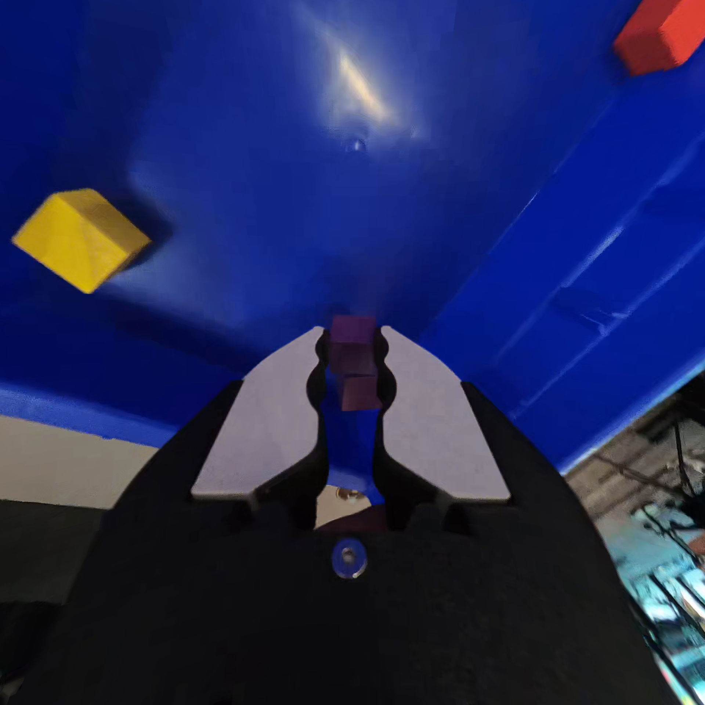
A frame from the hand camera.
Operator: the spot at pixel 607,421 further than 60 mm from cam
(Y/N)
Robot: Y
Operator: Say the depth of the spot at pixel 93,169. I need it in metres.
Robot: It's roughly 0.114 m from the lens.
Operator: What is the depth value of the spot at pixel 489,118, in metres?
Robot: It's about 0.134 m away.
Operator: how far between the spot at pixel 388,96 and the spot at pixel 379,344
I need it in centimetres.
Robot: Looks like 10.3 cm.
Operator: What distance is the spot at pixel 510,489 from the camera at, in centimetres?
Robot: That's 6.4 cm.
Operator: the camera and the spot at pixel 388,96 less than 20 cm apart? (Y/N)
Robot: Y
